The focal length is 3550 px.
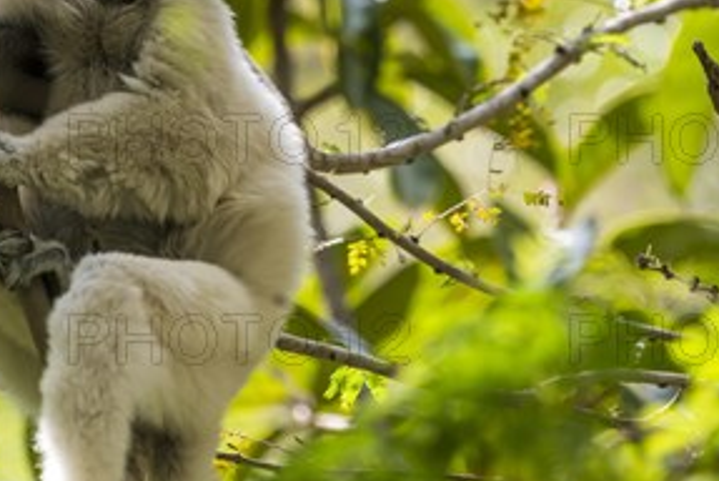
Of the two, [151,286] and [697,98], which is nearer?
[151,286]

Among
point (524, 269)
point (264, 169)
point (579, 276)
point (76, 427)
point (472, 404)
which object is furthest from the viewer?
point (524, 269)

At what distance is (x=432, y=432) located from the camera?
20.8 ft

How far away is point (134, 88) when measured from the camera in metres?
12.3

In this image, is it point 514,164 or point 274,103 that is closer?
point 274,103

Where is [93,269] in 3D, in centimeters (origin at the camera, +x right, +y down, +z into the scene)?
(-84, 9, 1123)

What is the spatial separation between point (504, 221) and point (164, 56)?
339cm

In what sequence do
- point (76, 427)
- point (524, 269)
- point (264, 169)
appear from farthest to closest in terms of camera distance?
point (524, 269)
point (264, 169)
point (76, 427)

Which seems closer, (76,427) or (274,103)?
(76,427)

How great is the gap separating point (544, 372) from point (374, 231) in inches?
240

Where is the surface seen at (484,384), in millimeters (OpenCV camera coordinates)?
(220, 253, 6248)

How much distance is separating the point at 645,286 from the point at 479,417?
4.10m

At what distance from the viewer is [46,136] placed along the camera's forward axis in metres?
11.7

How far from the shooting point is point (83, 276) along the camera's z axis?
11202 millimetres

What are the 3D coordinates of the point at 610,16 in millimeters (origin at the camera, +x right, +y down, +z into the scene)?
(1095, -980, 15523)

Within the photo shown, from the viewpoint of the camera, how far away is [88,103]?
39.6 feet

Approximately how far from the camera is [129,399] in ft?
35.9

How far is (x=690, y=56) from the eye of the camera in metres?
16.5

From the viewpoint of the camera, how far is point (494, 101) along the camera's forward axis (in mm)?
13254

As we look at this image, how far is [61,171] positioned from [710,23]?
6049 millimetres

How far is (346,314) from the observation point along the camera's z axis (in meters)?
16.5

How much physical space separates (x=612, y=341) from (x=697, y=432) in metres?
0.32

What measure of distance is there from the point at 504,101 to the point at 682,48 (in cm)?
343
